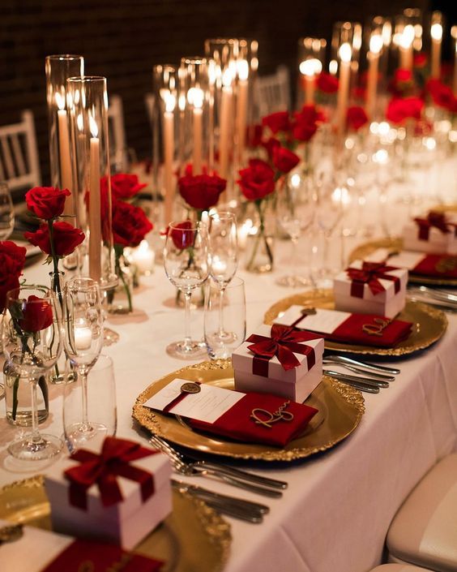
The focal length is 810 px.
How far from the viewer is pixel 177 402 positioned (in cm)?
147

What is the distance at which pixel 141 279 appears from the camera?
2.24 meters

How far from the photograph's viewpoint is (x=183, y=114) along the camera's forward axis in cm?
238

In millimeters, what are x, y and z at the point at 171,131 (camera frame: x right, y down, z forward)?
(-165, -445, 2355)

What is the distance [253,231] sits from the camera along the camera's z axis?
7.58ft

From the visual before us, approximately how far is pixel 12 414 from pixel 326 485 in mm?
562

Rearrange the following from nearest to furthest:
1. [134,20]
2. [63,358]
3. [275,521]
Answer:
[275,521] → [63,358] → [134,20]

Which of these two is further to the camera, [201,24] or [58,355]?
[201,24]

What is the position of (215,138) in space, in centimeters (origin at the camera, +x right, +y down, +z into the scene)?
(-5, -51, 284)

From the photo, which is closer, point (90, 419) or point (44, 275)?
point (90, 419)

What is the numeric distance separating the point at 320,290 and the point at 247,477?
88cm

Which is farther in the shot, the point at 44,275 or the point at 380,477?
the point at 44,275

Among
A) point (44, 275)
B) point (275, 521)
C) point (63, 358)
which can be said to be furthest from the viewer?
point (44, 275)

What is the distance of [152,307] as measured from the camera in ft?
6.71

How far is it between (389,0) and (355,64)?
17.7 ft

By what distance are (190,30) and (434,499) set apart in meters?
4.80

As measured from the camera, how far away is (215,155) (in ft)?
9.03

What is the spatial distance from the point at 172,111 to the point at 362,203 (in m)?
0.80

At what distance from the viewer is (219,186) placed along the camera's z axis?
1.95 m

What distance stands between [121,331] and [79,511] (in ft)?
2.82

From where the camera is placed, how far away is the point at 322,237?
234 centimetres

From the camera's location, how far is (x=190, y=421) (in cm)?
141

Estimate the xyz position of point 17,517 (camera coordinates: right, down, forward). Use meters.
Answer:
(-0.30, 0.33, 1.17)
